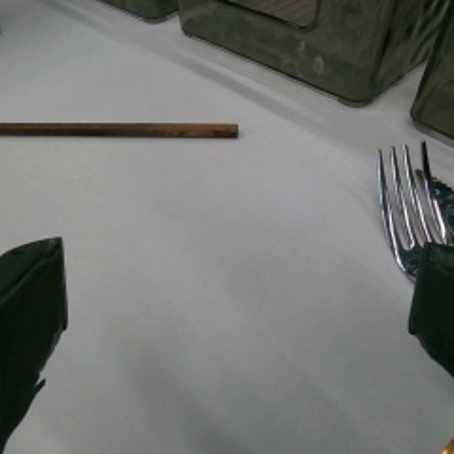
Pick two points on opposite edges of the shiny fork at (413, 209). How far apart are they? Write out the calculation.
Actual span: about 2.4 cm
Edges: (383, 218), (438, 203)
Span in the image = sqrt((438 - 383)^2 + (218 - 203)^2) = 57 px
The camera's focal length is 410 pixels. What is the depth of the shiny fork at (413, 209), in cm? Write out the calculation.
Distance from the camera = focal length * actual span / span in the image = 410 * 2.4 / 57 = 17.3 cm
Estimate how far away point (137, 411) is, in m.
0.129
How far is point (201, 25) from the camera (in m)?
0.266
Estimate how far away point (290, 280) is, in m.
0.153
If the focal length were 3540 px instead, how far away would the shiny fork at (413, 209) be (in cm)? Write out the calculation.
Distance from the camera = focal length * actual span / span in the image = 3540 * 2.4 / 57 = 149.1 cm
